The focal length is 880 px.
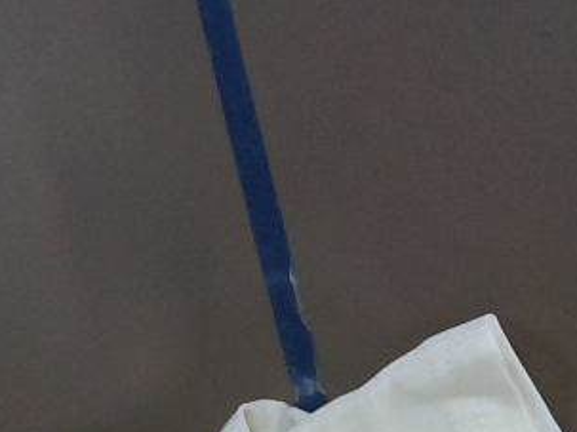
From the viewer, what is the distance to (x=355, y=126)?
0.808 ft

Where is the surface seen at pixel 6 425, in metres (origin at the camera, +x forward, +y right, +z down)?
(0.294, -0.089, 0.067)

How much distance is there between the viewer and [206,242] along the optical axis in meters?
0.265

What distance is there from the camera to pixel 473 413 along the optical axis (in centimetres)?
22.3

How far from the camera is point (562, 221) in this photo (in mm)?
222

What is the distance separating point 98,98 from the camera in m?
0.281

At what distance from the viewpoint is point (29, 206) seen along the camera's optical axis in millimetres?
291

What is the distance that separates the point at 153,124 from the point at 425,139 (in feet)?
0.279

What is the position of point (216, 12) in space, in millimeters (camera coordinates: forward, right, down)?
(265, -21, -60)

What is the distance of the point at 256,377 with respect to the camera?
25.8 centimetres

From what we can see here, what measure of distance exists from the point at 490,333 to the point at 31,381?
150 millimetres

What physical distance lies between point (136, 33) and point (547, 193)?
13.3 cm

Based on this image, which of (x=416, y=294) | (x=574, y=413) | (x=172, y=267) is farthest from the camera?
(x=172, y=267)

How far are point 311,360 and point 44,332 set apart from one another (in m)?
0.090

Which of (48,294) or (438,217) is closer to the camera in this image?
(438,217)

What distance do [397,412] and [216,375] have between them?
2.36 inches

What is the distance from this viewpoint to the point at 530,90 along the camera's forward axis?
0.226 meters

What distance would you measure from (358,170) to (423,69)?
0.033m

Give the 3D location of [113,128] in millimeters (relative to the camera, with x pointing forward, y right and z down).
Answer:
(278, -53, -27)

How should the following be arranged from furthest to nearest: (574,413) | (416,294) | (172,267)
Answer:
(172,267)
(416,294)
(574,413)

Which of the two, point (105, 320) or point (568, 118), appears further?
point (105, 320)

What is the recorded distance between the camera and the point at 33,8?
29.1cm

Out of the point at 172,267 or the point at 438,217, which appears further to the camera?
the point at 172,267
